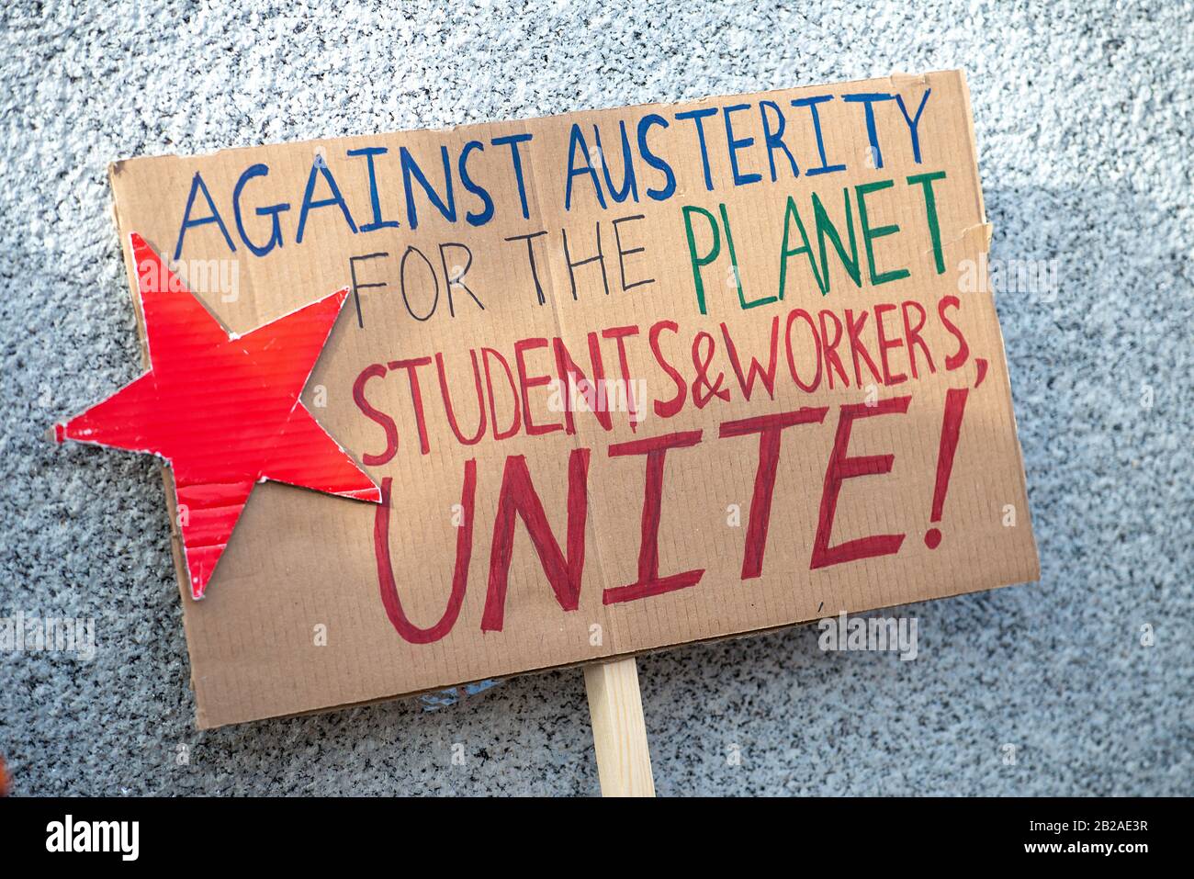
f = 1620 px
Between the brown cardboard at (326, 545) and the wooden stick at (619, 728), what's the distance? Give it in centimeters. 25.5
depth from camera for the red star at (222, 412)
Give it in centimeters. 111.0
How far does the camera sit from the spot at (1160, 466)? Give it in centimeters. 138.1
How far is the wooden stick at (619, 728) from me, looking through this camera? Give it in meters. 1.195
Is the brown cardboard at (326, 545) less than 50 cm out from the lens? No.
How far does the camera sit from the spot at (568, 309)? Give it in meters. 1.169
